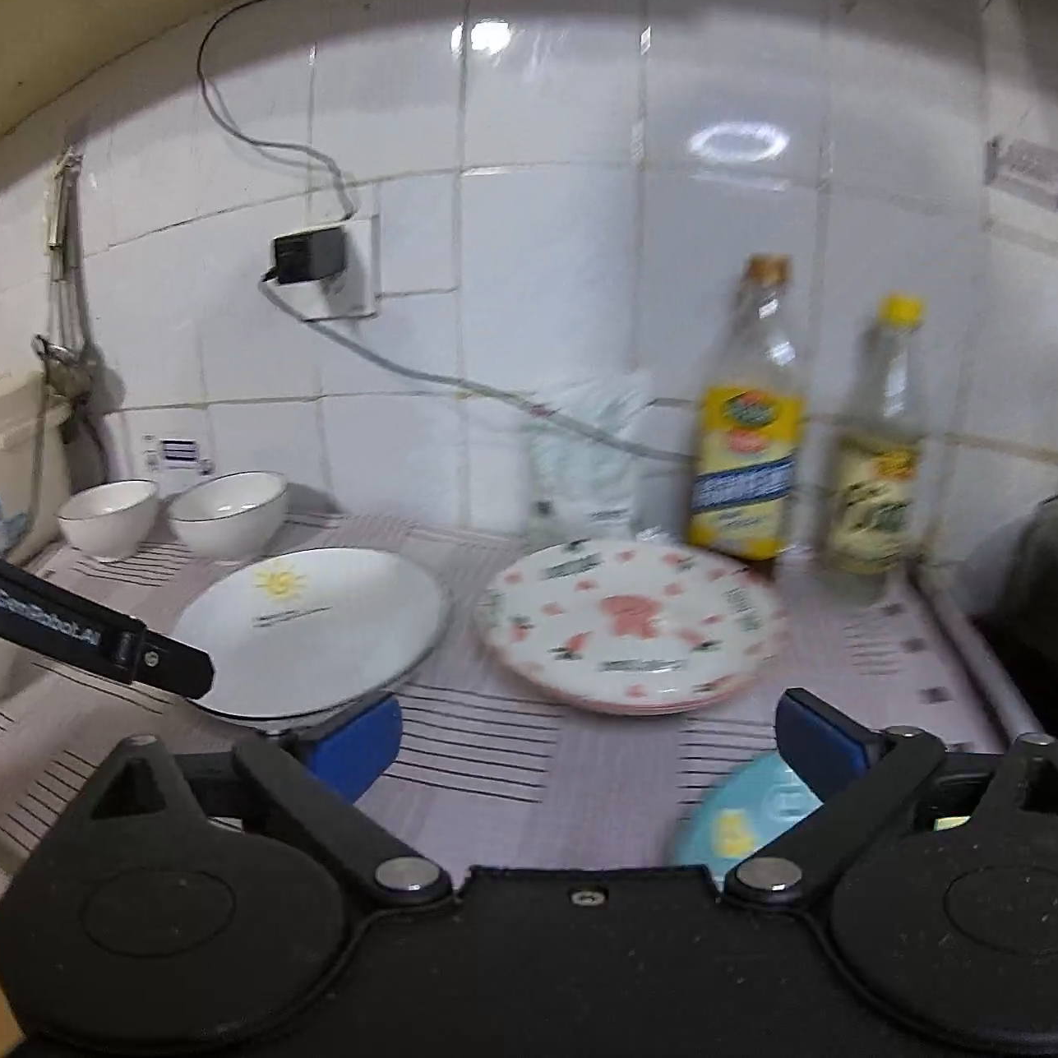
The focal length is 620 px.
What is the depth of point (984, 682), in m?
0.374
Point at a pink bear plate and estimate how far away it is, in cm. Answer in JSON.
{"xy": [639, 629], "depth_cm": 42.4}
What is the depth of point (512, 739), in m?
0.333
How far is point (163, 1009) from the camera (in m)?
0.031
